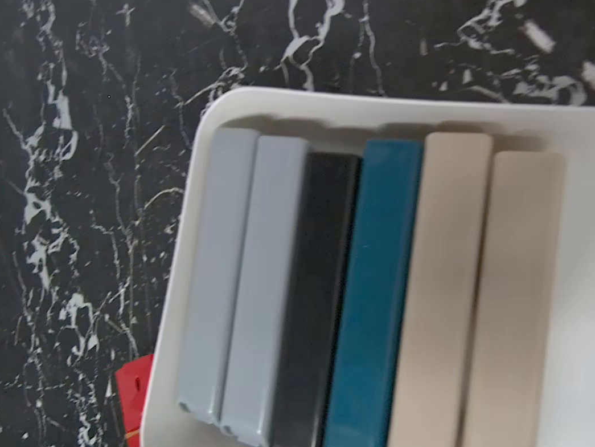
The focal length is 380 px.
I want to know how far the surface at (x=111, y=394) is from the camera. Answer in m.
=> 0.266 m.
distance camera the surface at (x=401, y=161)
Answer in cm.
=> Somewhere near 15.7 cm.
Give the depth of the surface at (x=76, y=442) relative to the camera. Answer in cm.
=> Around 27.4 cm.
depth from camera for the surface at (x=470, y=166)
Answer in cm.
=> Its depth is about 14.3 cm.
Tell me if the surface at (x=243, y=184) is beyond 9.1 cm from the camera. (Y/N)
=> Y
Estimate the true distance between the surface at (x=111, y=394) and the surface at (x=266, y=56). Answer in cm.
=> Roughly 22.3 cm.
